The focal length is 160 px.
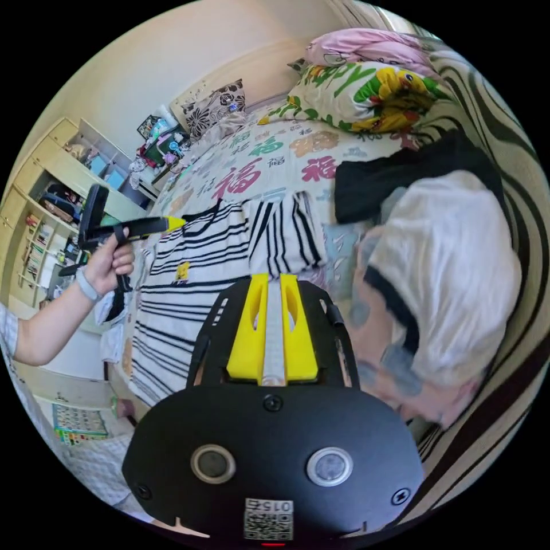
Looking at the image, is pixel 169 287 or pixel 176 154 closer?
pixel 169 287

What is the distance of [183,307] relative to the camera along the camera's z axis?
1.237 feet

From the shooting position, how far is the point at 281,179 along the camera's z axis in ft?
1.381

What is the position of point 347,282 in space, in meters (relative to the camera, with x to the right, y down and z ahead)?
(0.123, 0.006, 0.260)

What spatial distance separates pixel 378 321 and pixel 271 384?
0.202 metres

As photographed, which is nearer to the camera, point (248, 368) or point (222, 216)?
point (248, 368)

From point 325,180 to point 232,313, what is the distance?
41.7cm

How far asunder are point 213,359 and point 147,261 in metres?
0.795

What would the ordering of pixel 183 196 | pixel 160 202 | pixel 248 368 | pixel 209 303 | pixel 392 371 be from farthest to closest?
pixel 160 202 → pixel 183 196 → pixel 209 303 → pixel 392 371 → pixel 248 368

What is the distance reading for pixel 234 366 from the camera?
0.061m

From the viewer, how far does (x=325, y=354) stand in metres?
0.065

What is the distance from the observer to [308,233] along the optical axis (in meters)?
0.320

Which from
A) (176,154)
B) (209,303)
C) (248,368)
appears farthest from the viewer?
(176,154)

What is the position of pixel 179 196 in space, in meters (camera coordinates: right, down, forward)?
(-0.543, -0.462, 0.742)

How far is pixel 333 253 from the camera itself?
0.947 feet

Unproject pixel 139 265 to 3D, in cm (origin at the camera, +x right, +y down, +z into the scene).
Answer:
(-71.2, -7.2, 66.5)

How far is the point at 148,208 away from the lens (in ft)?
7.278

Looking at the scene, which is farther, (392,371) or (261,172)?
(261,172)

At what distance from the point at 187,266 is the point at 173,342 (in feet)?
0.715

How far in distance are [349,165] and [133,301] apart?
0.955m

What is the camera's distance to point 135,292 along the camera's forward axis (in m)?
0.581

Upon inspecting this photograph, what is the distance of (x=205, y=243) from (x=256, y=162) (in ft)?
1.222

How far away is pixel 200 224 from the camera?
48.1 cm
